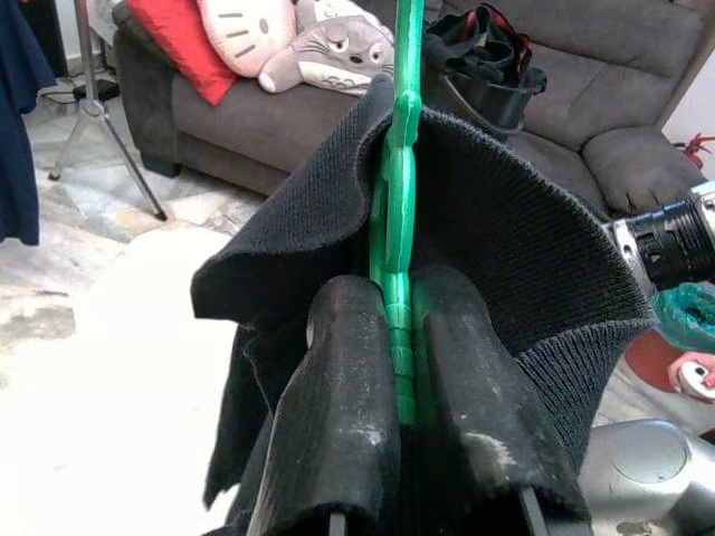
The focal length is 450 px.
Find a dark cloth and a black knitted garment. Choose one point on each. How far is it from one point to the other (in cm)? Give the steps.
Dark cloth: at (26, 73), depth ≈ 87.7 cm
Black knitted garment: at (566, 304), depth ≈ 10.0 cm
Difference in the image plane ≈ 79.9 cm
Depth difference = 87.7 - 10.0 = 77.7 cm
Distance = sqrt(difference in the image plane^2 + depth difference^2) = sqrt(79.9^2 + 77.7^2) = 111.5 cm
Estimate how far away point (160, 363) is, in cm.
102.4
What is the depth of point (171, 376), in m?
1.005
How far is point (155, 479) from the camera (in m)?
0.844
